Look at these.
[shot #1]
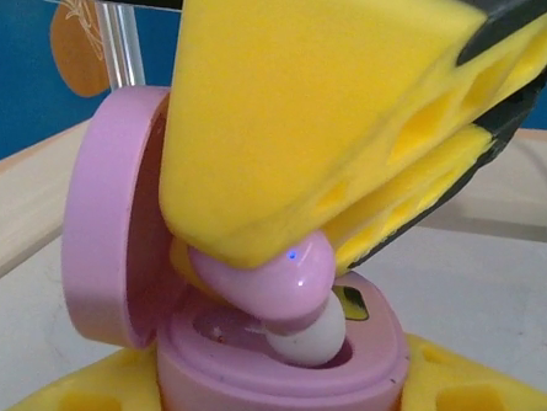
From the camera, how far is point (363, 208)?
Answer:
approx. 73 mm
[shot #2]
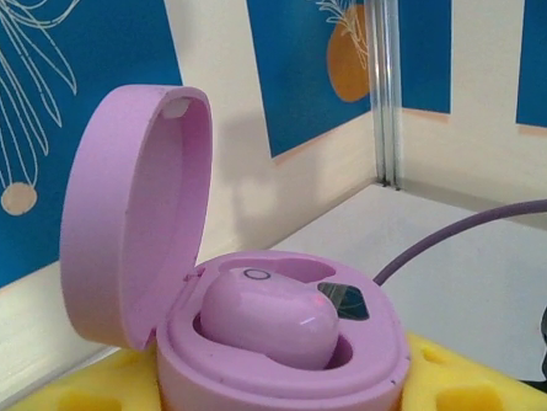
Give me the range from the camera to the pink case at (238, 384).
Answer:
approx. 68 mm
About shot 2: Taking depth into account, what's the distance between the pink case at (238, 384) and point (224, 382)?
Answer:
approx. 2 mm
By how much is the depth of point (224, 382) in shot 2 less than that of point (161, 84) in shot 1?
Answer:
721 mm
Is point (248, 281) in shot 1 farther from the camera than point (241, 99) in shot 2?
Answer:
no
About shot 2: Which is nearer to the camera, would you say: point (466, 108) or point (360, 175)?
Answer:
point (466, 108)
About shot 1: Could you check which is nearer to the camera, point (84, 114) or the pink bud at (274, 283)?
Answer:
the pink bud at (274, 283)
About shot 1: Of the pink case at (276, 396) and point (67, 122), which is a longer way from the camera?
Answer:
point (67, 122)
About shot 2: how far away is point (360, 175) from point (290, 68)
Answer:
approx. 278 mm
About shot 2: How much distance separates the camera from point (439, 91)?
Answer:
approx. 812 mm
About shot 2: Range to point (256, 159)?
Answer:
approx. 730 mm
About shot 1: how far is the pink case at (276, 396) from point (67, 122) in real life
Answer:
approx. 728 mm
